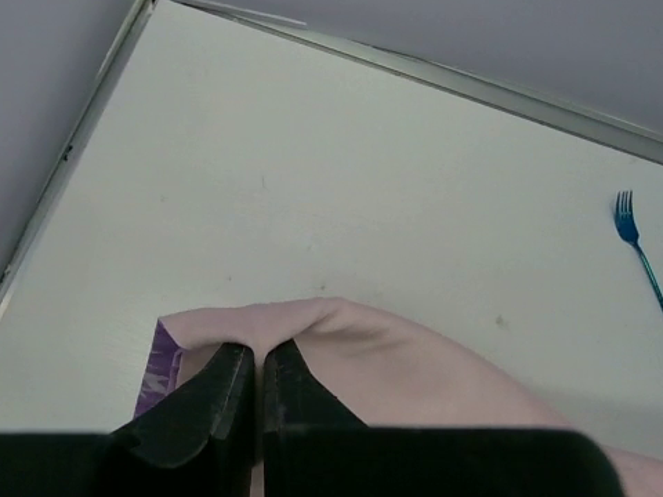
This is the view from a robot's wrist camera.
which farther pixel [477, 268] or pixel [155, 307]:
pixel [477, 268]
